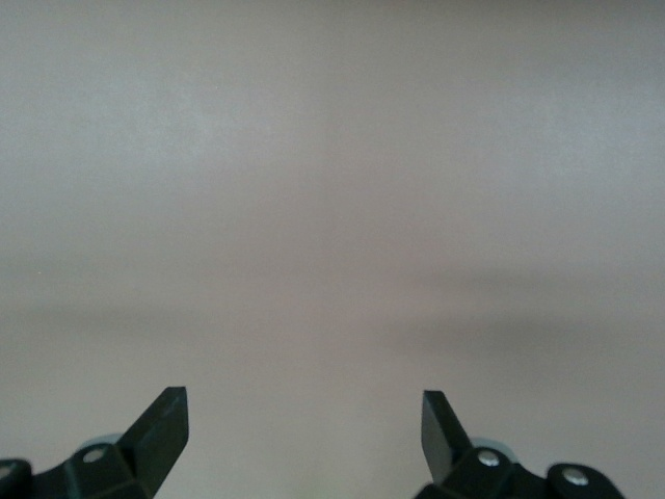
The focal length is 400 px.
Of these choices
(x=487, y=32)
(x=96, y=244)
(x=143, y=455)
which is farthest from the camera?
(x=96, y=244)

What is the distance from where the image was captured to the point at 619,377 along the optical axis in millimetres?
591

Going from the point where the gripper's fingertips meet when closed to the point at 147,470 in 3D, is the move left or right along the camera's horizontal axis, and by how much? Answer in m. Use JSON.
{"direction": "left", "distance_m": 0.045}

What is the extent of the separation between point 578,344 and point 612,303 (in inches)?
3.00

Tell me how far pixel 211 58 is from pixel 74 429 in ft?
1.960

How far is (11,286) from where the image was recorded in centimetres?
58.8

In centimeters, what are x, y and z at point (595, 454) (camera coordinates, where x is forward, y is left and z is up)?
(61.4, -40.2, -31.4)

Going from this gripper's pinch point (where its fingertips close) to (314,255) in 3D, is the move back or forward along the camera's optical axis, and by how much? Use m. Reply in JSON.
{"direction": "forward", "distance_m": 0.406}

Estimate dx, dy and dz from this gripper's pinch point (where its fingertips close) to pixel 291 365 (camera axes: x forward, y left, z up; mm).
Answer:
(437, 54, -111)

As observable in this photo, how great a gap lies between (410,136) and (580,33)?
248 millimetres

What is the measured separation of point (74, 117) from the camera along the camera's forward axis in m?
0.543

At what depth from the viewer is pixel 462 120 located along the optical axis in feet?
1.745

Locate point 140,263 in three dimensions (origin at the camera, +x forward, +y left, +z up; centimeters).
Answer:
(57.7, 28.0, -1.8)

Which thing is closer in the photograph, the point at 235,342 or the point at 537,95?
the point at 537,95

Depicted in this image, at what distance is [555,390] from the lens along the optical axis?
1.961ft

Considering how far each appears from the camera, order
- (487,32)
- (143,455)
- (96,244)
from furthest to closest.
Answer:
(96,244) > (487,32) > (143,455)

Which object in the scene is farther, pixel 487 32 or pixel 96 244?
pixel 96 244

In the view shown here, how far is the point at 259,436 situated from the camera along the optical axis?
622mm

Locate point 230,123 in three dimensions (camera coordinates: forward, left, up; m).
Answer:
(0.540, 0.141, 0.172)

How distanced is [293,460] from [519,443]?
351 mm

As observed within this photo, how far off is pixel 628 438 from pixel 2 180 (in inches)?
39.14

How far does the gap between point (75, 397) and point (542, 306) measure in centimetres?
71.8

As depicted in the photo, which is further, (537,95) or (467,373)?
(467,373)

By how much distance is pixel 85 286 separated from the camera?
0.585 meters

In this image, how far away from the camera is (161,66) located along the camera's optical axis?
0.528 meters

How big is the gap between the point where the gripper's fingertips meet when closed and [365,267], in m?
0.413

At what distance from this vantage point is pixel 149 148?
1.798 ft
